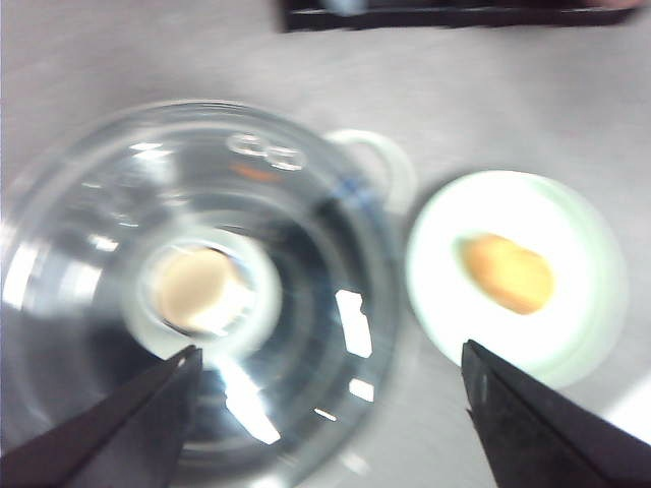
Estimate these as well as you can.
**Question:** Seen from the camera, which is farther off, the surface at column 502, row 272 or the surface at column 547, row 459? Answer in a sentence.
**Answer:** Checking the surface at column 502, row 272 against the surface at column 547, row 459, the farther from the camera turns out to be the surface at column 502, row 272.

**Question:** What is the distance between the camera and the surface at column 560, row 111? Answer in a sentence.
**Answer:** Relative to the camera, the surface at column 560, row 111 sits at a depth of 0.510 meters.

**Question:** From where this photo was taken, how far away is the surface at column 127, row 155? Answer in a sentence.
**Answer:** From the viewpoint of this photo, the surface at column 127, row 155 is 0.273 meters away.

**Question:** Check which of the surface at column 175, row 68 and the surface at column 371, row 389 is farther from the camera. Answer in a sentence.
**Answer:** Checking the surface at column 175, row 68 against the surface at column 371, row 389, the farther from the camera turns out to be the surface at column 175, row 68.

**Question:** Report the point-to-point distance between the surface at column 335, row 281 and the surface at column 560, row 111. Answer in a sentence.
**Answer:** The surface at column 335, row 281 and the surface at column 560, row 111 are 0.332 meters apart.

